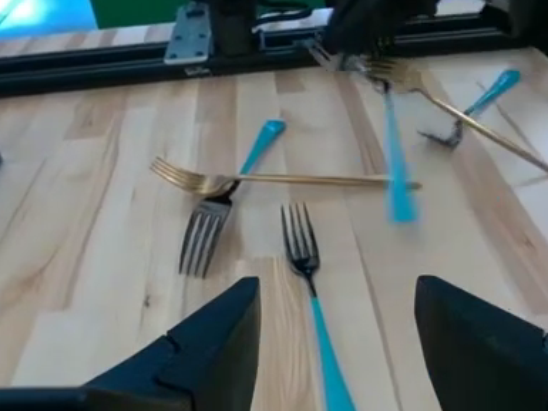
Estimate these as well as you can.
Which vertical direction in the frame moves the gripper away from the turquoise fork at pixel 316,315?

up

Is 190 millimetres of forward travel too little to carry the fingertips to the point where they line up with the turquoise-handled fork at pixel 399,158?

yes

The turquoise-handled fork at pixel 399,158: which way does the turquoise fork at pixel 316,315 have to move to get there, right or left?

right

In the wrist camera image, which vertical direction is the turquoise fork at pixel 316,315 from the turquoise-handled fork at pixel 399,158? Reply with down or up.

down

